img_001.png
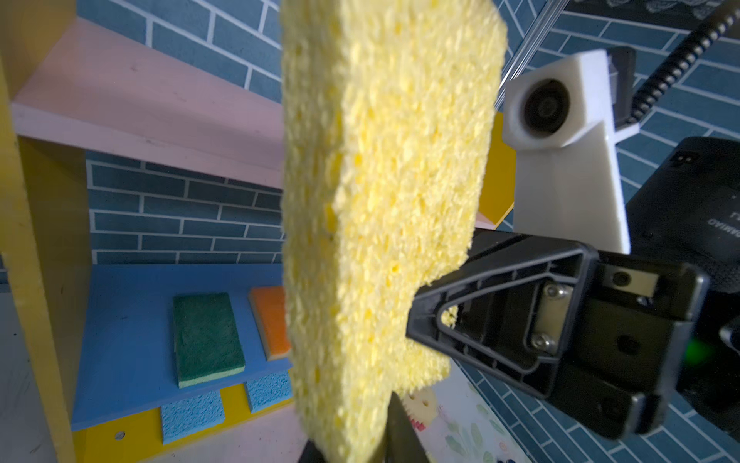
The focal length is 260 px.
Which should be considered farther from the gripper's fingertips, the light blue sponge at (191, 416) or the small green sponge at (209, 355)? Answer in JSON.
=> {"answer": "light blue sponge"}
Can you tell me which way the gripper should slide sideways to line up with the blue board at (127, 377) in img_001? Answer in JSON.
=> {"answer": "left"}
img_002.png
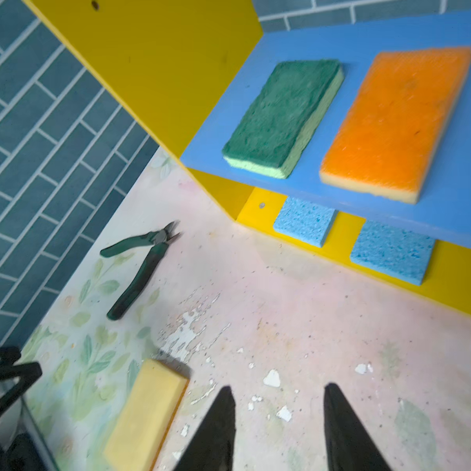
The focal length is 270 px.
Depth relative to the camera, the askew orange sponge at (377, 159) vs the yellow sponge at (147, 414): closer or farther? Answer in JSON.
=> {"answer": "closer"}
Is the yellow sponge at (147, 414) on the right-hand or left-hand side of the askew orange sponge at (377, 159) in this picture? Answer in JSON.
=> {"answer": "left"}
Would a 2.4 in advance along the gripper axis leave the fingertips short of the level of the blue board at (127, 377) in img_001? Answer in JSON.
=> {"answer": true}
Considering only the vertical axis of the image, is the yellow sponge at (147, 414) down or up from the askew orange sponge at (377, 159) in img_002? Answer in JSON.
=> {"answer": "down"}
